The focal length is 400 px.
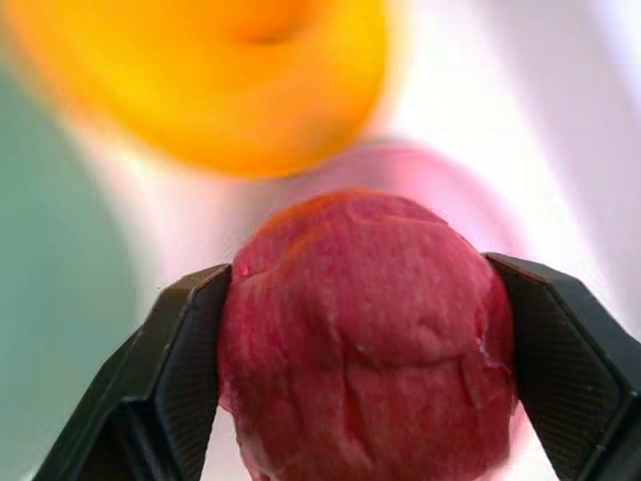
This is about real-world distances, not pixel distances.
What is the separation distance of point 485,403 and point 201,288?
5.6 centimetres

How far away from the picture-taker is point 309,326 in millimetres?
69

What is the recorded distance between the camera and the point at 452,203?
0.864 ft

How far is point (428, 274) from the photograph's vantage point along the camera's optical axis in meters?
0.07

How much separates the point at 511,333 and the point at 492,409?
0.053ft

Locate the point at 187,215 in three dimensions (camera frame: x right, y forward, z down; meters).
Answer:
(-0.060, 0.185, -0.011)

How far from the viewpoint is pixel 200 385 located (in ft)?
0.24

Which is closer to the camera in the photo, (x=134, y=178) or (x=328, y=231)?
(x=328, y=231)

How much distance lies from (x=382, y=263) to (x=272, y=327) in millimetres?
23

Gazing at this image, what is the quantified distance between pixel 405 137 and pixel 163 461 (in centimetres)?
21.4

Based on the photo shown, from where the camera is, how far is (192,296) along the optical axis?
72 millimetres

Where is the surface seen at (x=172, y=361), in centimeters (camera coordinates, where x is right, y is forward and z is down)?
(-2.3, 6.3, 1.9)

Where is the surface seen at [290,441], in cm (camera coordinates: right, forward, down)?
(-0.4, 6.8, 3.5)

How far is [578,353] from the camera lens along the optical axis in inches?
2.48

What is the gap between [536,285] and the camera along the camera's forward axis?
0.236 ft

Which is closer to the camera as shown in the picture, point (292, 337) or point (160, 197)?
point (292, 337)

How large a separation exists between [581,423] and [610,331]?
16 mm

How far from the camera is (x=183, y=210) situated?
0.607 feet

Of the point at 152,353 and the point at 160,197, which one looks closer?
the point at 152,353

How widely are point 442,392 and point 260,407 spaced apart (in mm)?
32

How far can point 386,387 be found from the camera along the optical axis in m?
0.07
